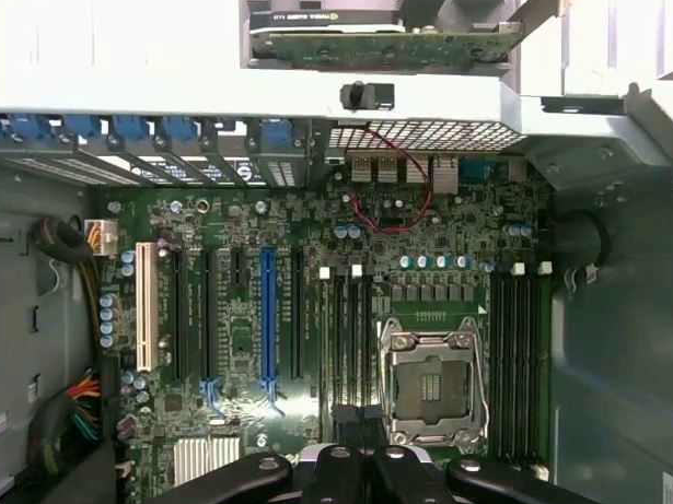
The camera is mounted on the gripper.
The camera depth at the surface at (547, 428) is 32 cm.
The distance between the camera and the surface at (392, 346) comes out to 30 cm.
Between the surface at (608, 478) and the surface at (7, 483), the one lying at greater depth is the surface at (608, 478).
